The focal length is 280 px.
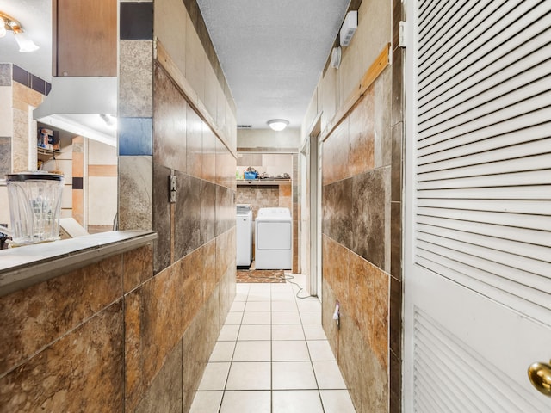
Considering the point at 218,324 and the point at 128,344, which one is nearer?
the point at 128,344

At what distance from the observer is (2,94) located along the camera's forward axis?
7.53 feet

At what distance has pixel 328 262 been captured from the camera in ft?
7.72

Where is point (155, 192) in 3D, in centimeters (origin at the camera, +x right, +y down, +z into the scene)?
(-47, -6, 109)

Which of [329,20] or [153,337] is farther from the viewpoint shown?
[329,20]

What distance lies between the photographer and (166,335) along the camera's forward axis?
1226 mm

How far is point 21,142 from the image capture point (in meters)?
2.38

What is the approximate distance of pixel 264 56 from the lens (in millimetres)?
2320

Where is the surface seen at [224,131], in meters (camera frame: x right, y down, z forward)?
(-0.49, -0.72, 2.65)

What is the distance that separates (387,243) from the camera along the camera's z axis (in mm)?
1163

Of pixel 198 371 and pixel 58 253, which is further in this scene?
pixel 198 371

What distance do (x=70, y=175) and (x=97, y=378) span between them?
4.75 feet

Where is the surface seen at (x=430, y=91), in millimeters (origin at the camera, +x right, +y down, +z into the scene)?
(503, -374, 900)

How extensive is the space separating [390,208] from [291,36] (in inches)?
62.9

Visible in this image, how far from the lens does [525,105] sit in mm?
550

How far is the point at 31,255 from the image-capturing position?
1.78 feet

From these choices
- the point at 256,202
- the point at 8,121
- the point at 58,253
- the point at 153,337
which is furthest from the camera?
the point at 256,202

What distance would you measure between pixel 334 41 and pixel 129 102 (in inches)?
65.4

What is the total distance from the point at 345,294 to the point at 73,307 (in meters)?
1.48

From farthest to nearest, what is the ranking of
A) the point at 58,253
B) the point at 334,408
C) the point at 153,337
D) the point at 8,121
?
the point at 8,121 > the point at 334,408 > the point at 153,337 > the point at 58,253

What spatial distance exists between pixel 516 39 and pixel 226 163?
2.41 m

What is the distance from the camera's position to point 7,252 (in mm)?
567

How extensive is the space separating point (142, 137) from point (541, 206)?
1.18 metres
